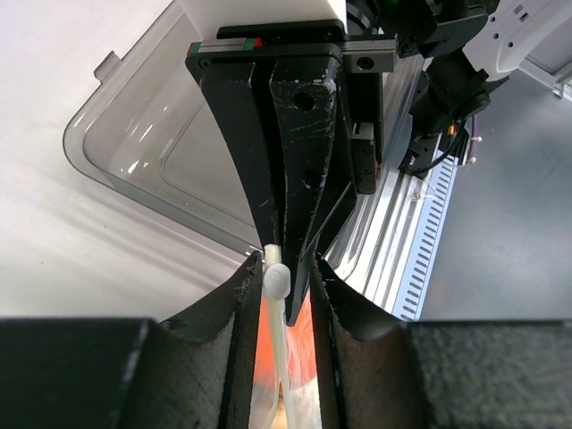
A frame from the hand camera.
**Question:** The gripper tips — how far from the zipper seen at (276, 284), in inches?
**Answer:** 0.5 in.

